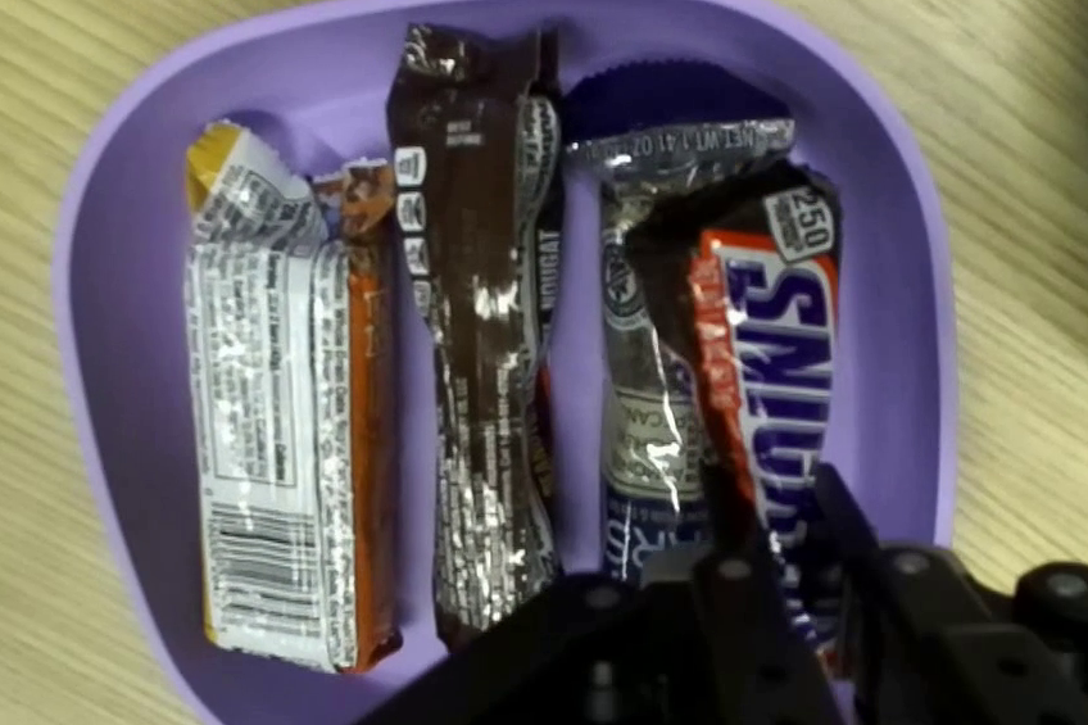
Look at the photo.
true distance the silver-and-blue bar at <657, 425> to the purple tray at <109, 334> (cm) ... 12.1
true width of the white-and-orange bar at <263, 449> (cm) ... 4.2
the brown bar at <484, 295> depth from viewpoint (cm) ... 18.3
